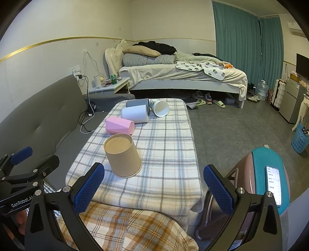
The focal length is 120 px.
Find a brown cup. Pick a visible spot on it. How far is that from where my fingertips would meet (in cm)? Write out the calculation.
Where the fingertips would meet: at (155, 162), depth ≈ 12.9 cm
Brown cup: at (122, 156), depth ≈ 25.3 cm
Forward = object depth - fingertip depth = 25.3 - 12.9 = 12.4 cm
Right of the fingertips ≈ -7.0 cm
Down from the fingertips ≈ 2.3 cm
Total distance = √(forward² + right² + down²) = √(12.4² + (-7.0)² + 2.3²) = 14.4 cm
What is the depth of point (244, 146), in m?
0.957
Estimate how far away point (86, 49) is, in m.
1.050
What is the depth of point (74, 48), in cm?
87.4
